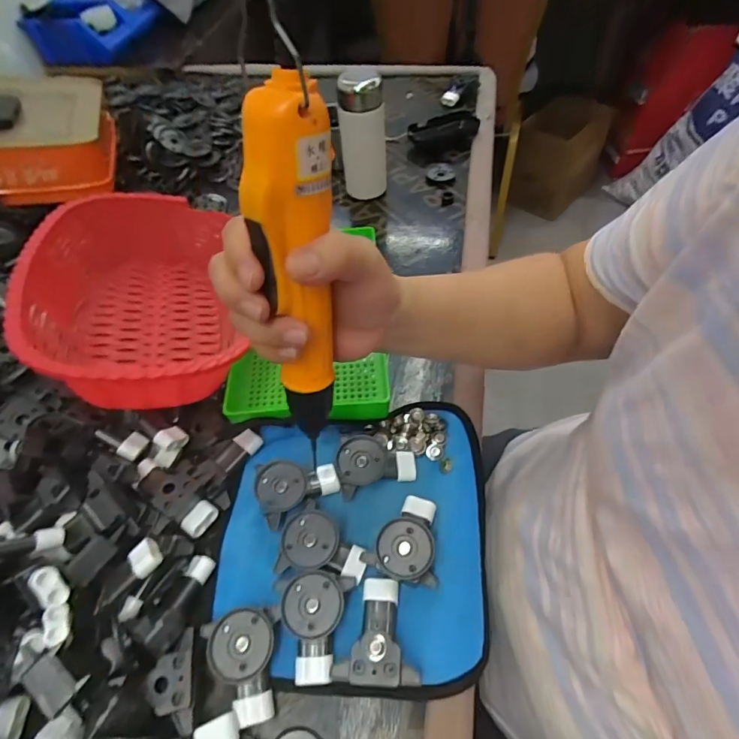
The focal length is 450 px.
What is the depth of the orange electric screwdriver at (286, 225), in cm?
24.0
